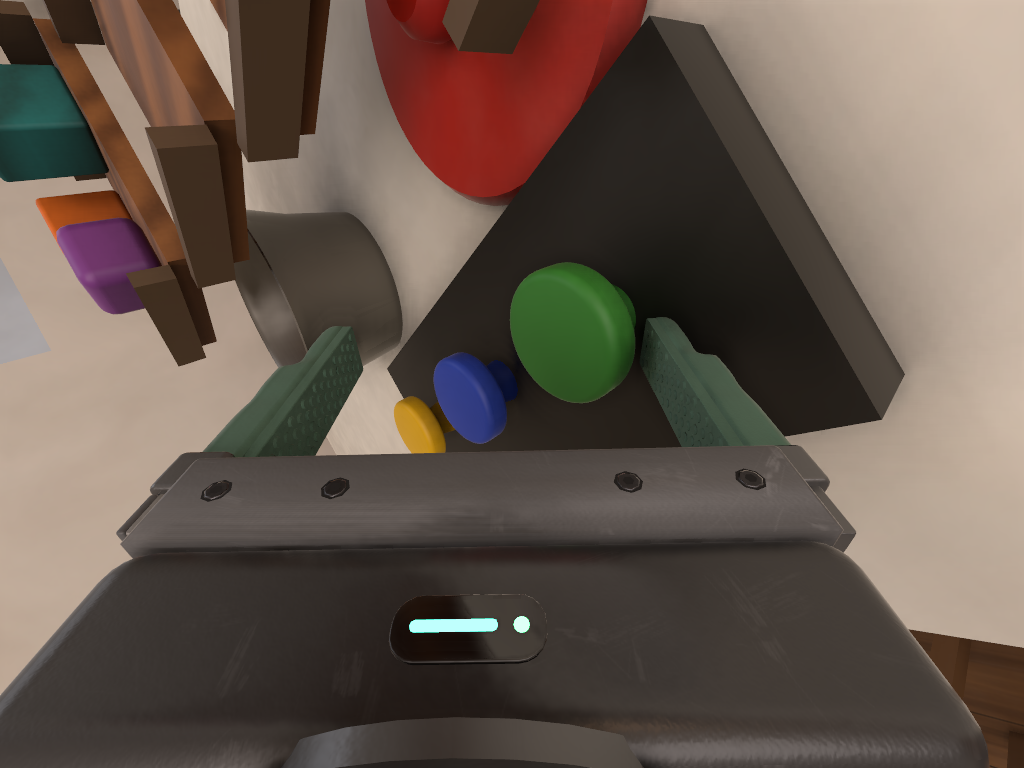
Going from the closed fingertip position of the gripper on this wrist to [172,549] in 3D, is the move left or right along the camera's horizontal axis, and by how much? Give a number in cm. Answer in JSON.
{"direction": "left", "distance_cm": 4.8}

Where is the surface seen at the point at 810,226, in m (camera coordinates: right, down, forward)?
(0.100, -0.053, 0.140)

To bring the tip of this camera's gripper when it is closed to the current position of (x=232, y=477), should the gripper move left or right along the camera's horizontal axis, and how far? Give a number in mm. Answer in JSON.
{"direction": "left", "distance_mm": 45}

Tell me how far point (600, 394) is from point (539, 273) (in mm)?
51

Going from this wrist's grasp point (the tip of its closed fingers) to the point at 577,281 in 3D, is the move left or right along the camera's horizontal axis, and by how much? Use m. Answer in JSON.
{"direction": "right", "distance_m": 0.028}

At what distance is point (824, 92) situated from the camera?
130 millimetres

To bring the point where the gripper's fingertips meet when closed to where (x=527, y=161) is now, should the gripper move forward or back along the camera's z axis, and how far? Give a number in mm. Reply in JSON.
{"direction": "forward", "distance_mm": 45}

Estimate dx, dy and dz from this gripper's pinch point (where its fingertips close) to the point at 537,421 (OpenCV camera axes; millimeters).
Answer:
(20, 38, 92)

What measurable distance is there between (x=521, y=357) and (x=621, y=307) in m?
0.05

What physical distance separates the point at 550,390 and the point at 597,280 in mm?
52

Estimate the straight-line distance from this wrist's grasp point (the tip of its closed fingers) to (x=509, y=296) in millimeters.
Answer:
71

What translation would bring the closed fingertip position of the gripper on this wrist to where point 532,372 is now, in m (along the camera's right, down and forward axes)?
(0.014, 0.010, 0.018)

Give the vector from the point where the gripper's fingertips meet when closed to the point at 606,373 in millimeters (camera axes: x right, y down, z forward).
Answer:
(39, 12, -13)

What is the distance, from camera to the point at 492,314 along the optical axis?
0.803 ft

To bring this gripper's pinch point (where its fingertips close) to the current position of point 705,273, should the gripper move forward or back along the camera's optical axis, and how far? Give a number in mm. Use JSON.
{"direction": "back", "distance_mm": 19}

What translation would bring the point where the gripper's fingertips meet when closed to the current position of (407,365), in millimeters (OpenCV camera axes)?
(-87, -1, 204)

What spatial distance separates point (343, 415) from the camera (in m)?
0.77

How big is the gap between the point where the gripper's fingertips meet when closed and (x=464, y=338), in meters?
0.12

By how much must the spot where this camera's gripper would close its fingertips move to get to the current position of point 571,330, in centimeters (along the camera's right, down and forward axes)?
(2.7, -0.4, -0.9)

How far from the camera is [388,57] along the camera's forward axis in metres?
0.25
